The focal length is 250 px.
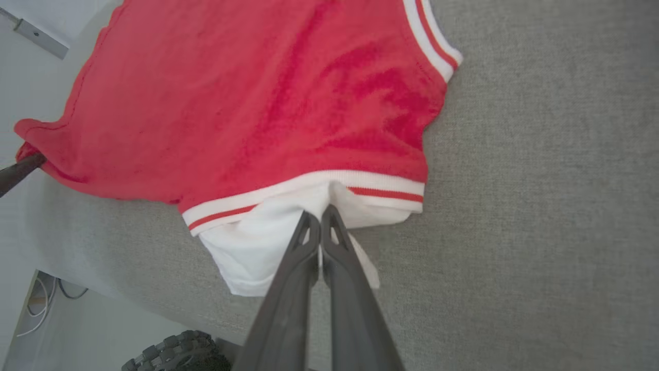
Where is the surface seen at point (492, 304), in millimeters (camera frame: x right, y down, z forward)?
(76, 56, 115)

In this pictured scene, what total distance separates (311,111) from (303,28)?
0.062m

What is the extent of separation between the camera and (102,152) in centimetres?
23.7

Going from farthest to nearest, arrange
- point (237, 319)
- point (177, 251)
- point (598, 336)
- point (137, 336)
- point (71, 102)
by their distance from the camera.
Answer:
point (137, 336)
point (71, 102)
point (177, 251)
point (237, 319)
point (598, 336)

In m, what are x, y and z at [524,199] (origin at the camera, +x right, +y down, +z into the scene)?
(0.089, 0.007, 0.113)

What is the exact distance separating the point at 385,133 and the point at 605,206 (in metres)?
0.098

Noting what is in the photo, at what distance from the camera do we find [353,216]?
12.2cm

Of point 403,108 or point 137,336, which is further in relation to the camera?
point 137,336

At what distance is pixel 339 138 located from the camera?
13.3 centimetres

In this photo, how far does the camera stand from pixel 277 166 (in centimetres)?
15.0

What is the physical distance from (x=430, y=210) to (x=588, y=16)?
0.125m

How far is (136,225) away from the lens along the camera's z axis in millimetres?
211

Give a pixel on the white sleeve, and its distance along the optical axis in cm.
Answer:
[246,257], 13.5 cm

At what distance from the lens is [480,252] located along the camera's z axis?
118 millimetres

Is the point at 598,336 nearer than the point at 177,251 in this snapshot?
Yes

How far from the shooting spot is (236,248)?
13.8 centimetres

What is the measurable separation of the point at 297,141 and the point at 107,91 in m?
0.264

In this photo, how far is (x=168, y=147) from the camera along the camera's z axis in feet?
0.661
